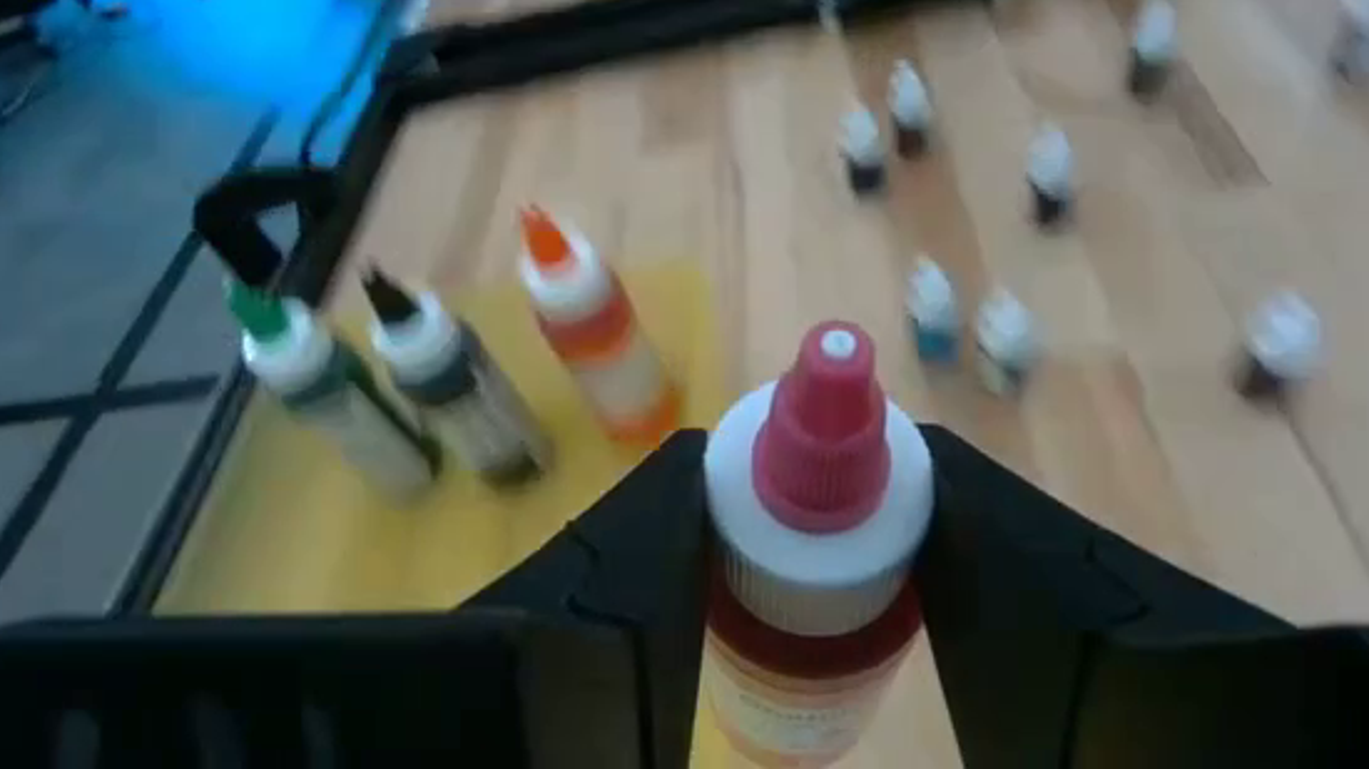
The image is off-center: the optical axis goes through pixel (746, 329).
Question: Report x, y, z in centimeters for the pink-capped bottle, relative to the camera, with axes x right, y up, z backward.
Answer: (0.8, -1.3, -8.1)

